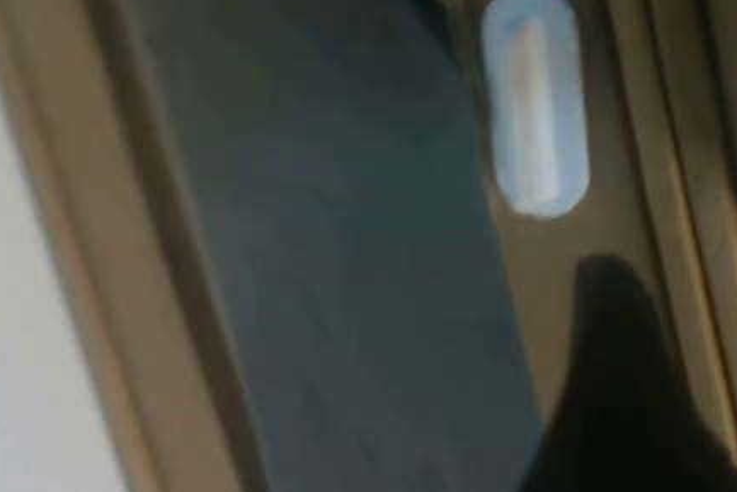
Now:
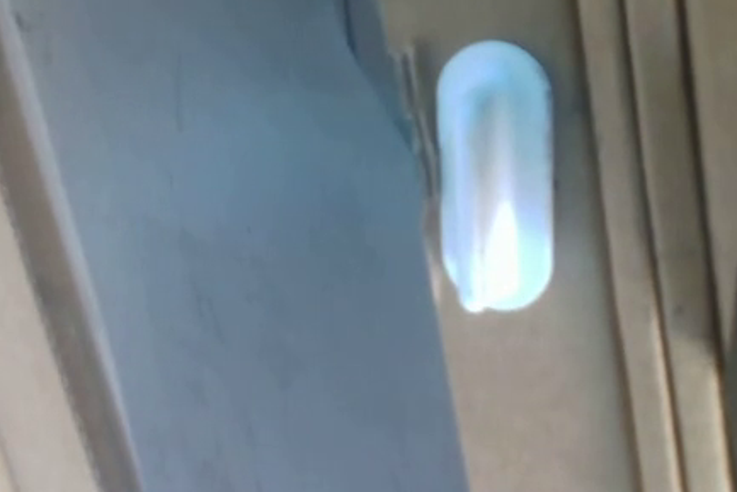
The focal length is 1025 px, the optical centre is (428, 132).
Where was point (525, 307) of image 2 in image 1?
[567, 213]
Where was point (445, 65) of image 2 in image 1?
[487, 6]
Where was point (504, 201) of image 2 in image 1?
[543, 113]
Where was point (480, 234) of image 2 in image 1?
[524, 142]
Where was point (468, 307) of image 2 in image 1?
[520, 207]
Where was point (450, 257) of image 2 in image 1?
[501, 173]
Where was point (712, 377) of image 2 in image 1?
[729, 247]
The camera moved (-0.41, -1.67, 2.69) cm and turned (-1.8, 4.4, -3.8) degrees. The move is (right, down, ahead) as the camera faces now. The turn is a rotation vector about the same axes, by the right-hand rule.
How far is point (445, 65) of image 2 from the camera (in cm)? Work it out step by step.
Same point in image 1: (487, 6)
Lens distortion: small
Without the rotation = (487, 6) rotated by (1.8, -4.4, 3.8) degrees = (418, -25)
Disparity in y = -25 − 65 = -90 px
Pixels from centre = -25 − 132 = -157 px
Depth = (focal length × move down − pixels from centre × move ahead) ÷ disparity = (1025 × (-1.67) − (-157) × 2.69) ÷ (-90) = (-1711.75 − (-422.33)) ÷ (-90) = -1289.42 ÷ (-90) = 14.3 cm
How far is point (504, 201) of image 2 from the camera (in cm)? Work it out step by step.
Same point in image 1: (543, 113)
Lens distortion: small
Without the rotation = (543, 113) rotated by (1.8, -4.4, 3.8) degrees = (466, 86)
Disparity in y = 86 − 201 = -115 px
Pixels from centre = 86 − 132 = -46 px
Depth = (focal length × move down − pixels from centre × move ahead) ÷ disparity = (1025 × (-1.67) − (-46) × 2.69) ÷ (-115) = (-1711.75 − (-123.74)) ÷ (-115) = -1588.01 ÷ (-115) = 13.8 cm
